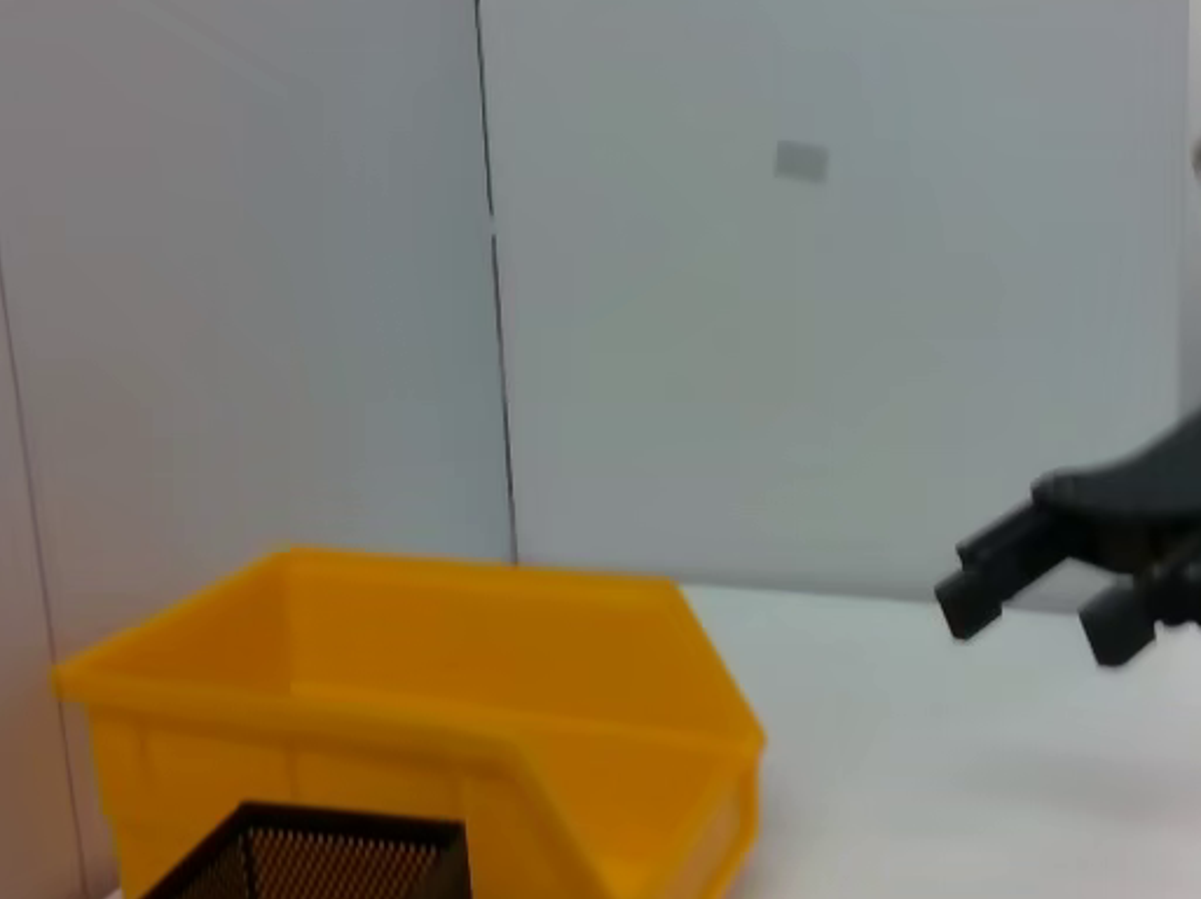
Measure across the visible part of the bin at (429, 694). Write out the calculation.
Physical span ≈ 24.1 cm
Edge pixels: (89, 715), (757, 764)
Apparent span = √((757 - 89)² + (764 - 715)²) = 670 px
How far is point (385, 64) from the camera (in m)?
0.781
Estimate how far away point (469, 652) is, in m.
0.583
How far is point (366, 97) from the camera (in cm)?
76.4
